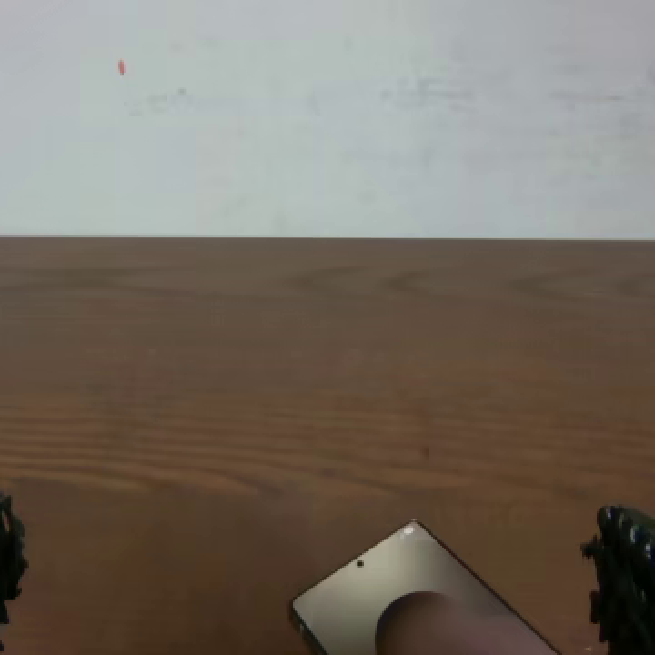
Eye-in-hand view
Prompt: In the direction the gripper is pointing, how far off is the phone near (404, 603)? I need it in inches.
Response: Roughly 4.1 in

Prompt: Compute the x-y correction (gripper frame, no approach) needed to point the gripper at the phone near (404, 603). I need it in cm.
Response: Right by 3.8 cm, down by 14.6 cm

